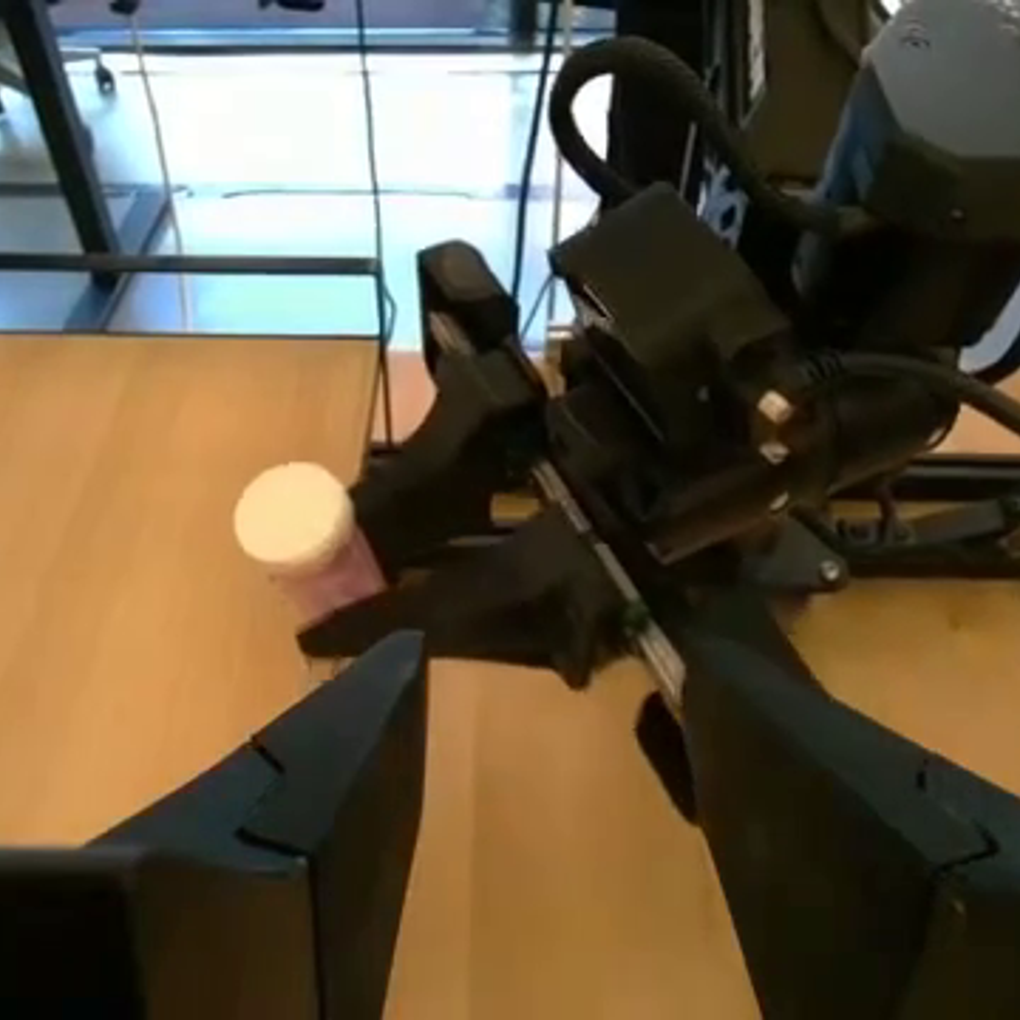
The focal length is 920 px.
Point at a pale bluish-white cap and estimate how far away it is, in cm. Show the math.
Pixel: (290, 519)
Endpoints: (258, 560), (330, 476)
Size in pixels = √((330 - 258)² + (560 - 476)²) = 111 px
True size ≈ 2.6 cm
Distance = focal length × true size / size in pixels = 920 × 2.6 / 111 = 21.5 cm
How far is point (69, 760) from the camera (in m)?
0.24
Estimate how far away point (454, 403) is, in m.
0.26
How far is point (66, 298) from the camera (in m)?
2.05
